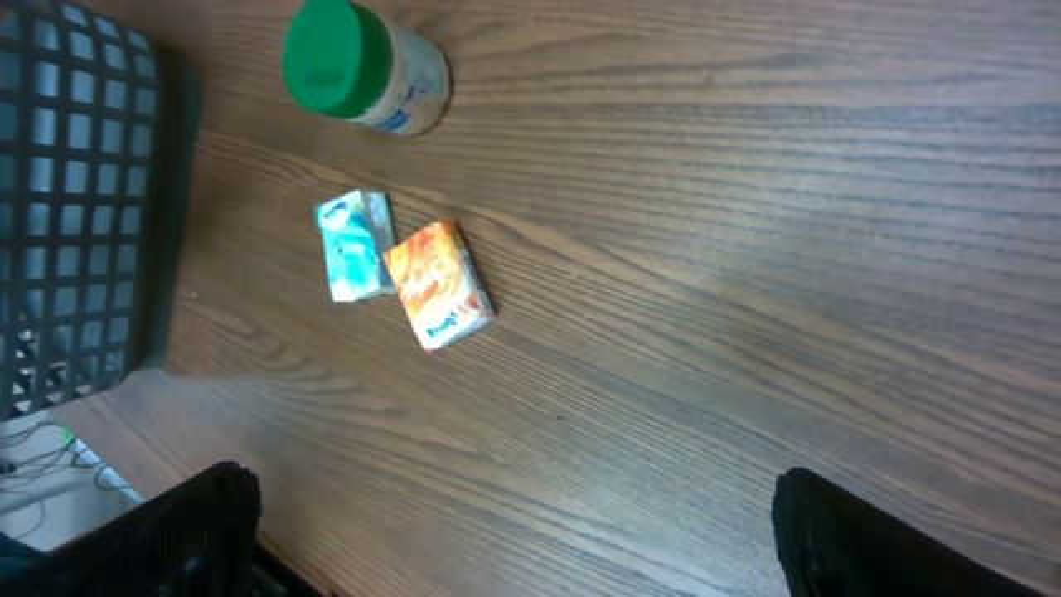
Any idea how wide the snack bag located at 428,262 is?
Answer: 54 mm
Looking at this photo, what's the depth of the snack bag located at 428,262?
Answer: 351 mm
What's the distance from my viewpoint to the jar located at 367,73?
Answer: 298 mm
